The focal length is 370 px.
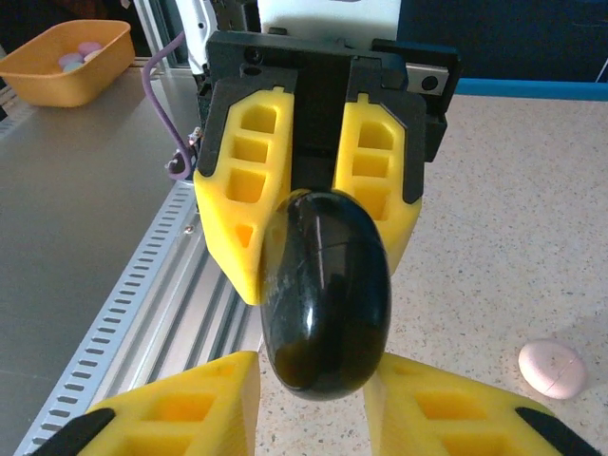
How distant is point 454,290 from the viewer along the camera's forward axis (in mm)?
377

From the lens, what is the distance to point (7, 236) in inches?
17.98

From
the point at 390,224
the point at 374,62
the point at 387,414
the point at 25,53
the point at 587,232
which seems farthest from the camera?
the point at 25,53

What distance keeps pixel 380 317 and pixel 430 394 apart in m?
0.018

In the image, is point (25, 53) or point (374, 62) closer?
point (374, 62)

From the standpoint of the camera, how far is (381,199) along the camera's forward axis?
0.108m

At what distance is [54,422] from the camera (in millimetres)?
307

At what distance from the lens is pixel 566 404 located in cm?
30.1

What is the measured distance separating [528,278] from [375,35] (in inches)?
13.41

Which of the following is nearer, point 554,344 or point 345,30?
point 345,30

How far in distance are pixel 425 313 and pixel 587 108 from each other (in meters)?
0.496

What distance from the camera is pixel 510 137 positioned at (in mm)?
549

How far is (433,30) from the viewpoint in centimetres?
64.9

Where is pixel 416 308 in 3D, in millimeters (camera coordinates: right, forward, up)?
(109, 366, -75)

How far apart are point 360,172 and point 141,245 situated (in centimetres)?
38.6

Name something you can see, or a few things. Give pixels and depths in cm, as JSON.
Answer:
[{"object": "yellow bin", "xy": [66, 57], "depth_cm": 74.7}, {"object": "case", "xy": [327, 285], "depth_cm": 6.8}]

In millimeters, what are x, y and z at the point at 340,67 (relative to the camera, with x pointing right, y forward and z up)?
(12, 130, 58)

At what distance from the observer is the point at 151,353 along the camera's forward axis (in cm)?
34.4
